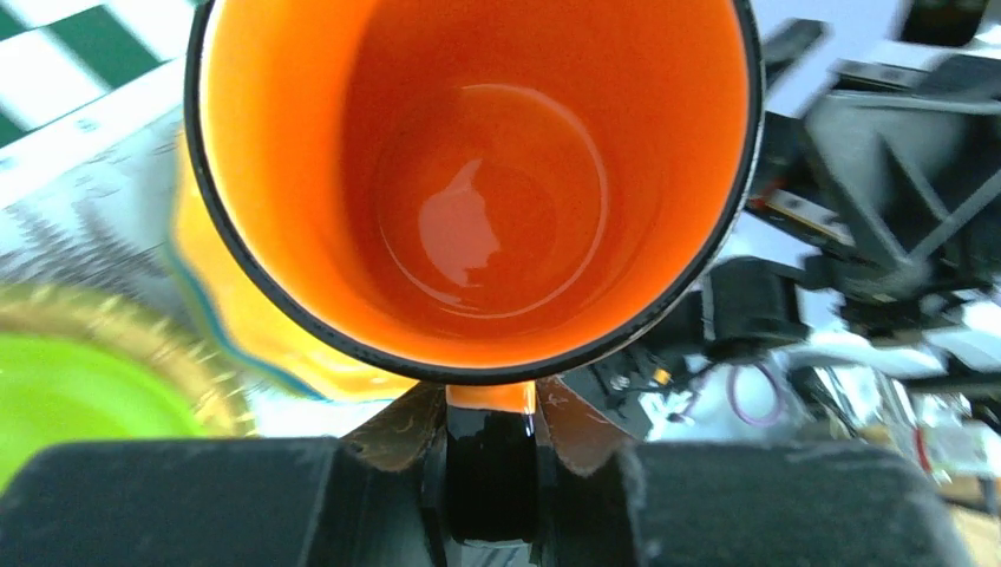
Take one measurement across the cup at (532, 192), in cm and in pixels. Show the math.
Real size ≈ 8.4 cm
Edge pixels: (201, 192), (745, 192)
Apparent size = 745 − 201 = 544 px
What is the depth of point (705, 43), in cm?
8.4
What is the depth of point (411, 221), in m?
0.152
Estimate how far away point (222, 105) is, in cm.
8.3
